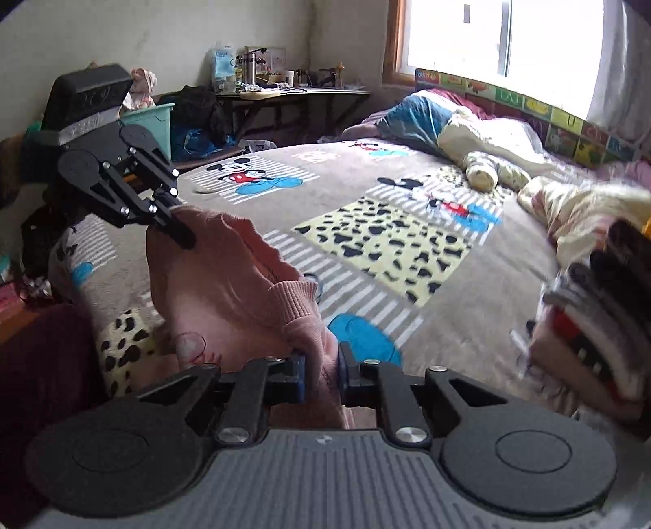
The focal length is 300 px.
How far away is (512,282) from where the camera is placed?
500mm

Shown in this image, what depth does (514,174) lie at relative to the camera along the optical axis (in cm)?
94.0

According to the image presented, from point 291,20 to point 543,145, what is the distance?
1.913 meters

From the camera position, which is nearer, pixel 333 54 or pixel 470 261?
pixel 470 261

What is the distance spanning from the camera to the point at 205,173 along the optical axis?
871mm

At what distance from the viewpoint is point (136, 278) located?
0.460 metres

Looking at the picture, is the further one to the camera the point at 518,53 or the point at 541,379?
the point at 518,53

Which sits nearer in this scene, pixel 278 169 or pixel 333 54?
pixel 278 169

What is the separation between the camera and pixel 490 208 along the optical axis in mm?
779

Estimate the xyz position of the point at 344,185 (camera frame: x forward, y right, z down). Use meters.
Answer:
(0.814, 0.062, -0.252)

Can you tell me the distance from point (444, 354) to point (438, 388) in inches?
13.10

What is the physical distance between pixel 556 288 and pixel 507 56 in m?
1.634

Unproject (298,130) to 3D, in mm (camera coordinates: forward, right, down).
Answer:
(2195, -182, -1153)

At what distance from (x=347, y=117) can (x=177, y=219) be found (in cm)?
208.6

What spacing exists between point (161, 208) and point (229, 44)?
78.58 inches

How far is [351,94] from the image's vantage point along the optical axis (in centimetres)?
184.2

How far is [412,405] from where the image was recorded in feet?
0.217

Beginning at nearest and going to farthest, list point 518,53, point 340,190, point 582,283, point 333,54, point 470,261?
point 582,283 < point 470,261 < point 340,190 < point 518,53 < point 333,54

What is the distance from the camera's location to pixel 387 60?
158.5 centimetres

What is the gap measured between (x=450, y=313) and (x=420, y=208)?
0.368 metres

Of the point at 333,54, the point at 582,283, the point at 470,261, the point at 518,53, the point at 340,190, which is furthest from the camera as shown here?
the point at 333,54

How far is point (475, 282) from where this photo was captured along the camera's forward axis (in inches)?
19.61

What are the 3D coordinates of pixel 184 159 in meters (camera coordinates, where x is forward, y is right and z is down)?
(1.308, -0.679, -0.577)
